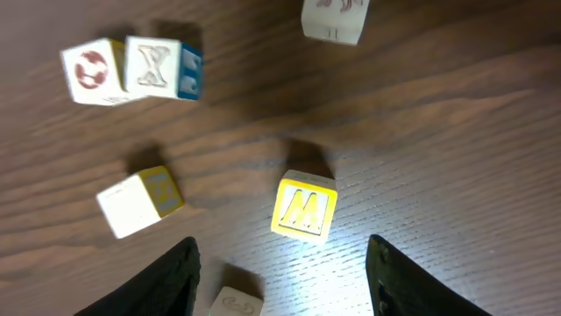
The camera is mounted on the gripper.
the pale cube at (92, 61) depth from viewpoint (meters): 0.15
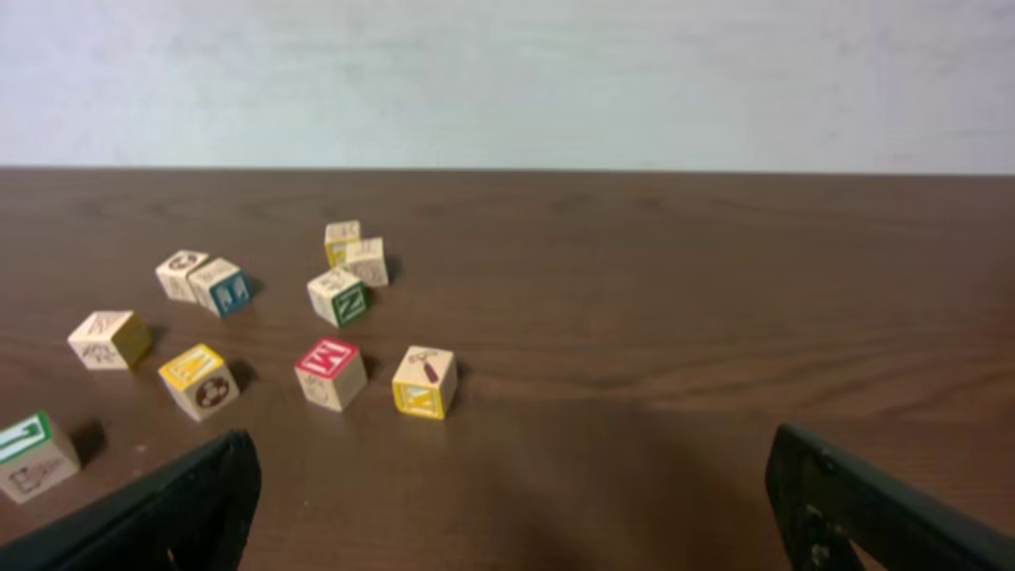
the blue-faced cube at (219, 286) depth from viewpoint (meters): 0.39
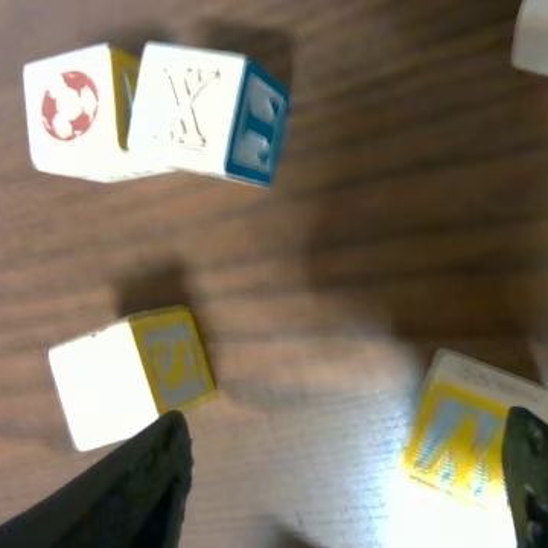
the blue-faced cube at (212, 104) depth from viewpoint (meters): 0.12
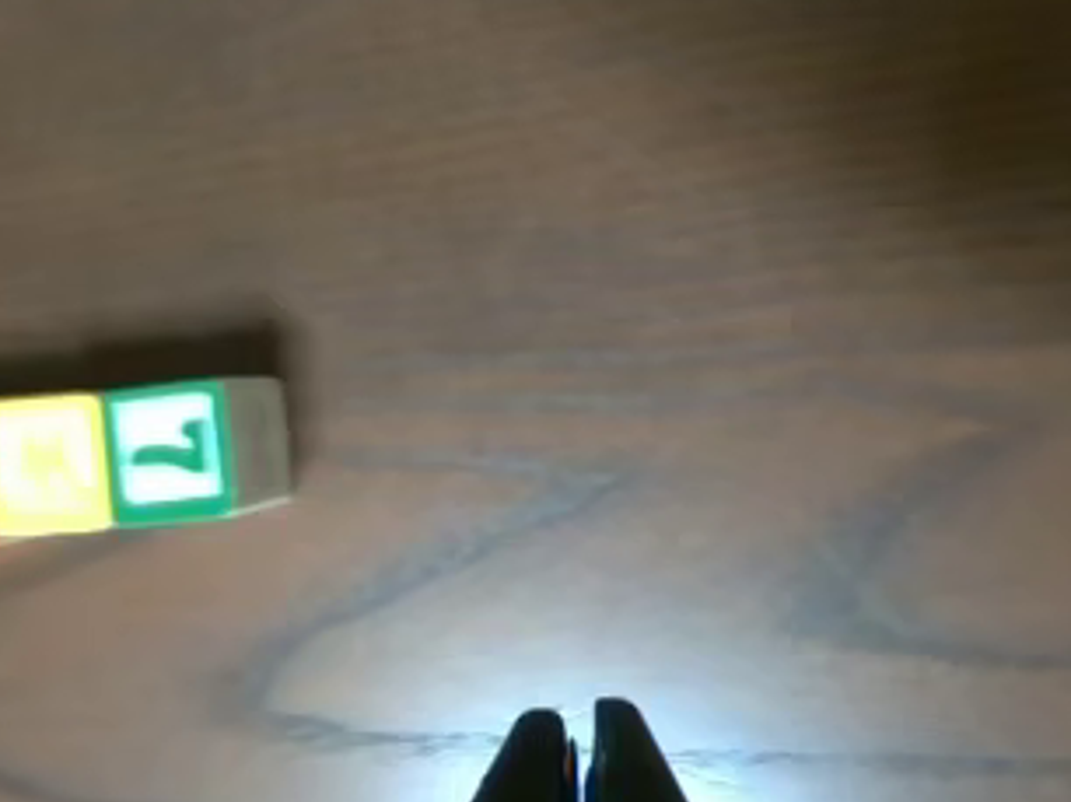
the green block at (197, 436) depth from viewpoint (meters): 0.24
